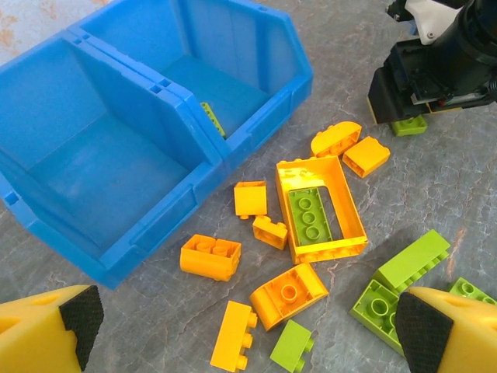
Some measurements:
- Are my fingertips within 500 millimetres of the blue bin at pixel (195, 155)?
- yes
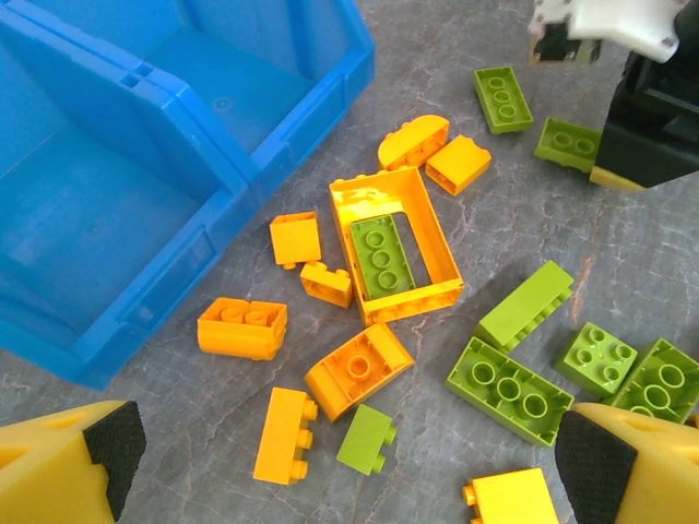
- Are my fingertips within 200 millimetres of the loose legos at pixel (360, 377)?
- yes
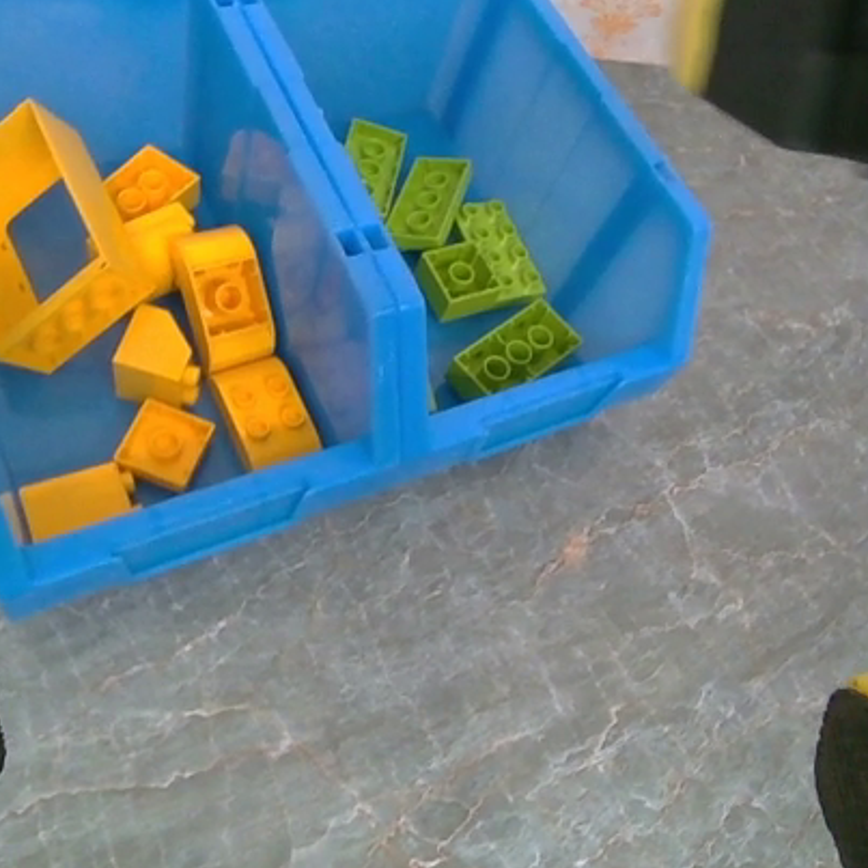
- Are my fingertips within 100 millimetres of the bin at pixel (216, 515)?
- no
